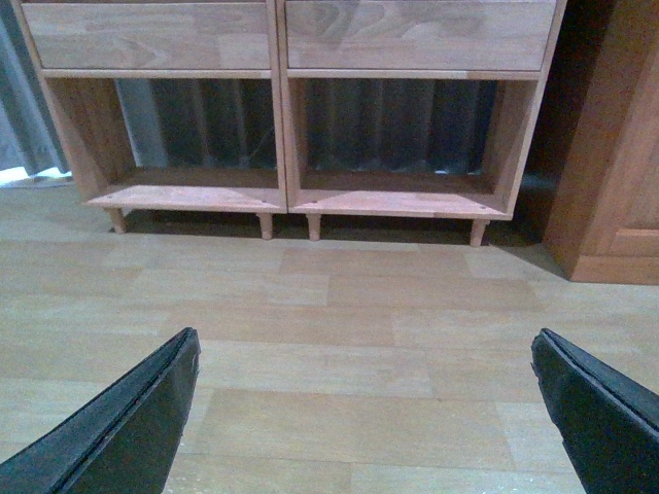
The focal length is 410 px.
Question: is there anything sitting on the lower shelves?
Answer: no, they look empty

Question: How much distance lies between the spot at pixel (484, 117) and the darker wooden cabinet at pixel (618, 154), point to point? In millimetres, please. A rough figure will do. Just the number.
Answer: 424

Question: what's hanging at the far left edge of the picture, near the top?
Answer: a curtain

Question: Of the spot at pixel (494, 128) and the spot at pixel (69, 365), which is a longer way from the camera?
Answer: spot at pixel (494, 128)

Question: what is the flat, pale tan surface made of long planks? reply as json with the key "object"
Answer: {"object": "wooden floor"}

